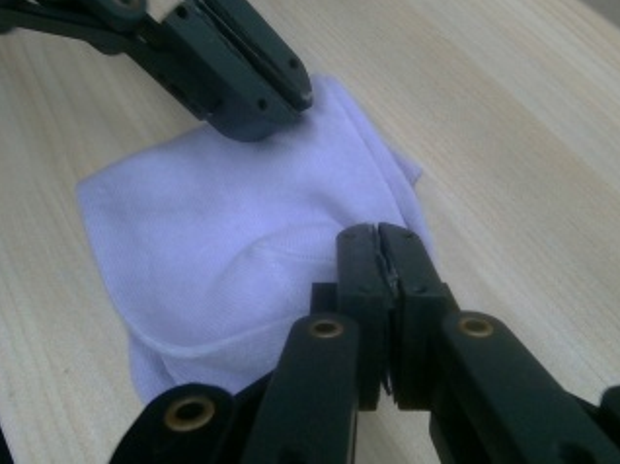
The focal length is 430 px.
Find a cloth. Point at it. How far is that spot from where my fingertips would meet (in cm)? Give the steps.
Where the fingertips would meet: at (368, 254), depth ~ 11.2 cm
Cloth: at (215, 213), depth ~ 11.8 cm
Ahead = object depth - fingertip depth = 11.8 - 11.2 = 0.6 cm
Right of the fingertips ~ -4.2 cm
Down from the fingertips ~ -1.1 cm
Total distance = sqrt(ahead**2 + right**2 + down**2) = sqrt(0.6**2 + (-4.2)**2 + (-1.1)**2) = 4.4 cm
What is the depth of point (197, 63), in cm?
10.5
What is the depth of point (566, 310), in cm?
12.4
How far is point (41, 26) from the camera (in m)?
0.090
